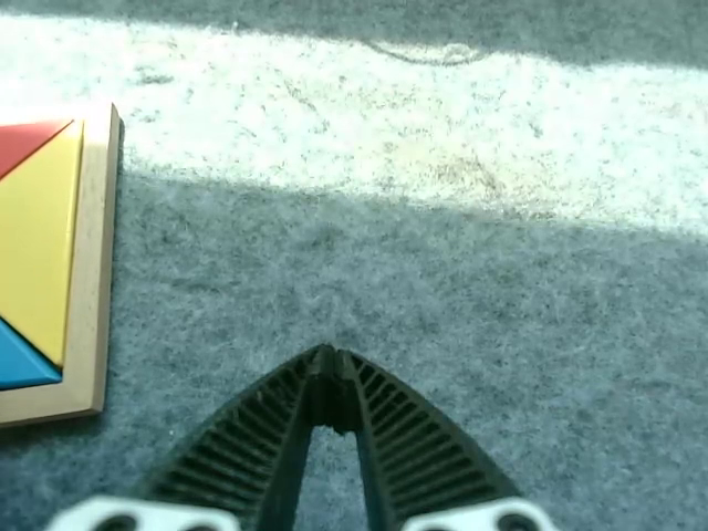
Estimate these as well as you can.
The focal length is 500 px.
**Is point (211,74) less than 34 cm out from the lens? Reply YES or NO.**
YES

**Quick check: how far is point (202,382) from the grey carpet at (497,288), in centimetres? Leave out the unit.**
10.5

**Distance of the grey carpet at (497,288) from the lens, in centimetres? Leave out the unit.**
17.8

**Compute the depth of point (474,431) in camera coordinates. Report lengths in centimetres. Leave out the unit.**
15.9

